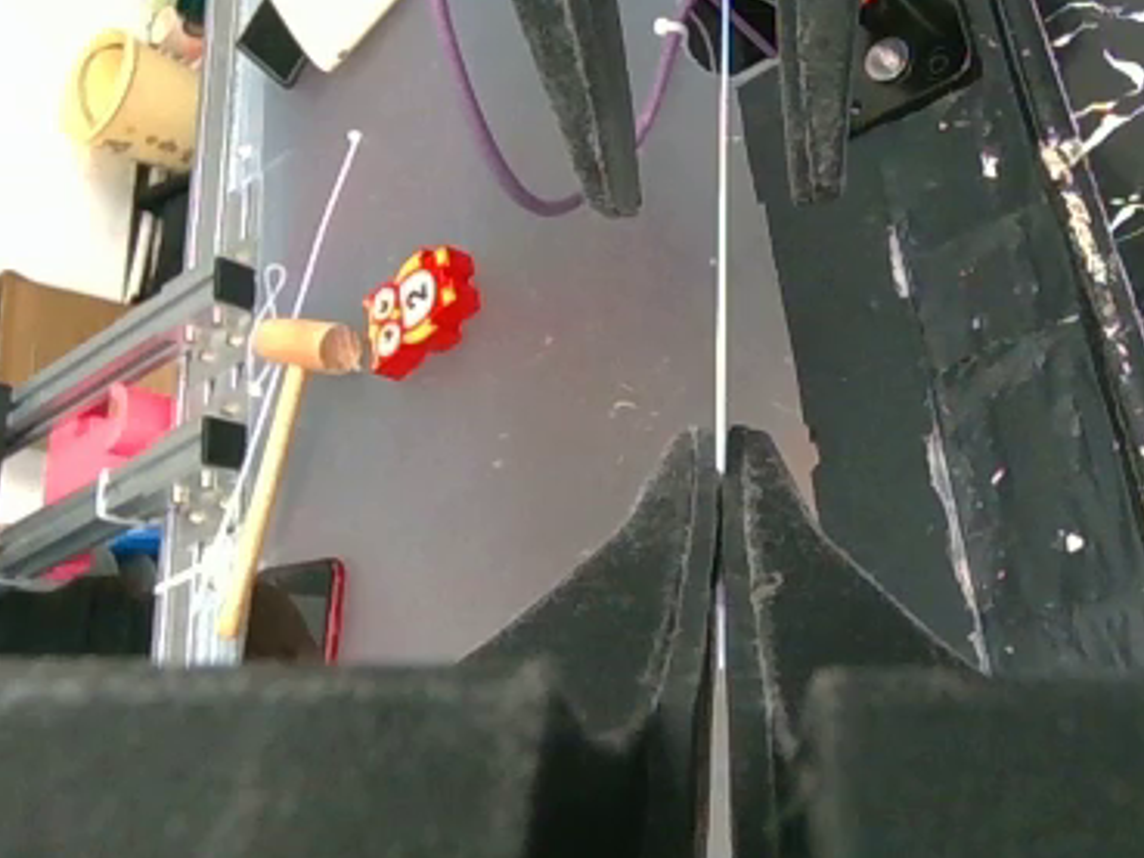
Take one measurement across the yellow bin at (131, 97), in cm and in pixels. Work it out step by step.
Physical size ≈ 21.4 cm
Opposite edges: (119, 153), (154, 50)
Size in pixels = √((154 - 119)² + (153 - 50)²) = 109 px
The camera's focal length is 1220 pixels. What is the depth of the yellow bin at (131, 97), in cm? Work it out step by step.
Distance from the camera = focal length × physical size / size in pixels = 1220 × 21.4 / 109 = 239.5 cm
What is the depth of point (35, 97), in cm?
243.8
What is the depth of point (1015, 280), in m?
0.45
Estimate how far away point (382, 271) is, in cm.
69.6
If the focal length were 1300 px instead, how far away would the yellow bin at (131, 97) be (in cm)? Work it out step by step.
Distance from the camera = focal length × physical size / size in pixels = 1300 × 21.4 / 109 = 255.2 cm
